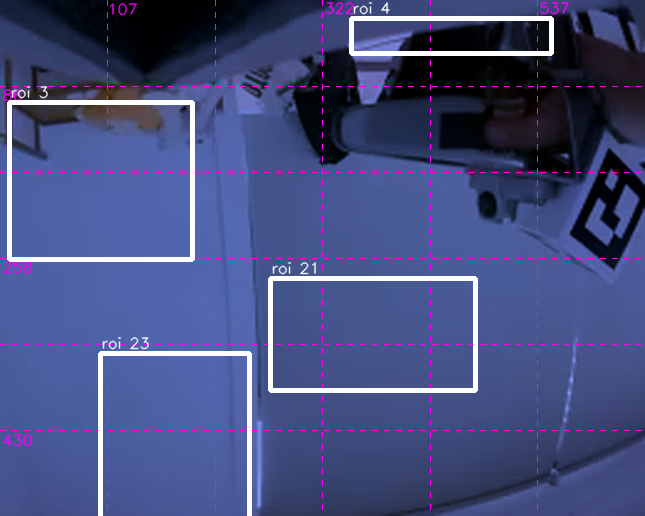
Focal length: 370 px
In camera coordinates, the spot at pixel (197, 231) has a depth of 1.30 m.
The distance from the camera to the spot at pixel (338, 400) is 1.64 m.
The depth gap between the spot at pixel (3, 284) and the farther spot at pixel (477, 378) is 0.82 m.
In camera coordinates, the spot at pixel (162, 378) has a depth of 1.29 m.
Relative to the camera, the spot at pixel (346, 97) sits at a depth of 1.56 m.
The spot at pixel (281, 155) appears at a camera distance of 1.53 m.
